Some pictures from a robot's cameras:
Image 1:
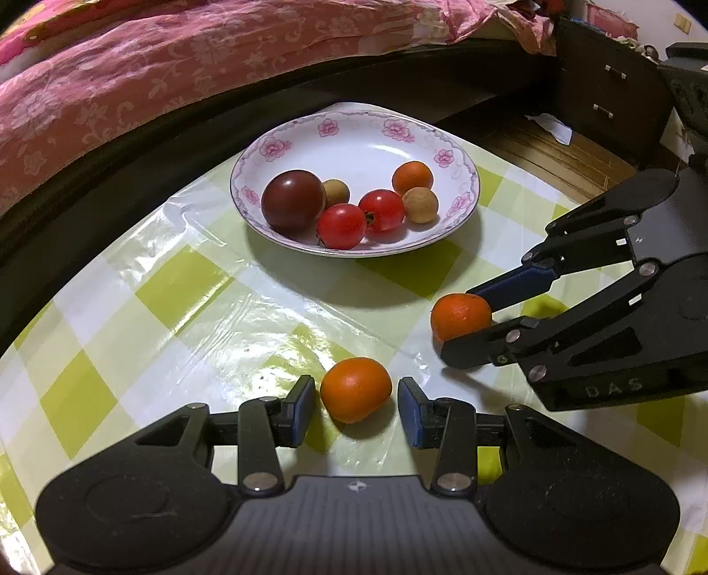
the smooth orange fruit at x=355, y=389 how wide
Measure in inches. 1.3 inches
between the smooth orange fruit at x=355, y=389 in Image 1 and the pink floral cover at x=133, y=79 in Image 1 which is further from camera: the pink floral cover
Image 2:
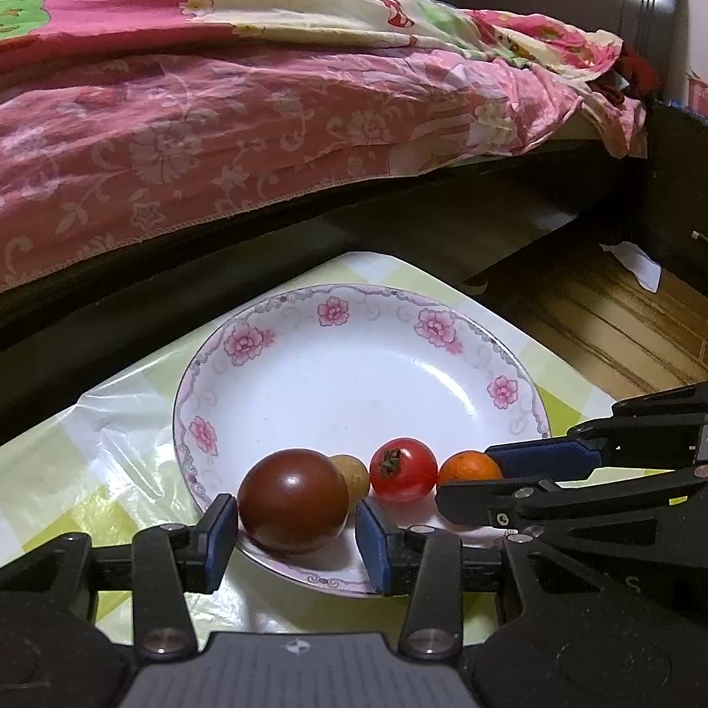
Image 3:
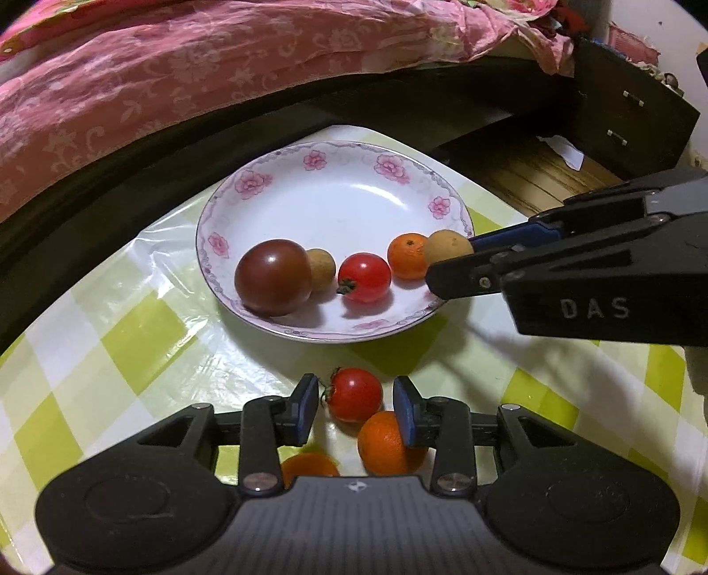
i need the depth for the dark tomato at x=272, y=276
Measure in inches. 6.1 inches
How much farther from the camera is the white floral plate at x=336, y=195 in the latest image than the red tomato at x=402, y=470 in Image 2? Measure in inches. 2.7 inches
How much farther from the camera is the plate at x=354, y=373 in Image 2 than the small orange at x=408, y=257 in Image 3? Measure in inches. 2.3 inches
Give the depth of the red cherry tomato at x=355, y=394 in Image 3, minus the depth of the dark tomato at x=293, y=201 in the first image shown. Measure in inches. -1.4 inches
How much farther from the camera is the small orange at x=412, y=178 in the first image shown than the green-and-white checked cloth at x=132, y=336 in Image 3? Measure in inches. 1.5 inches
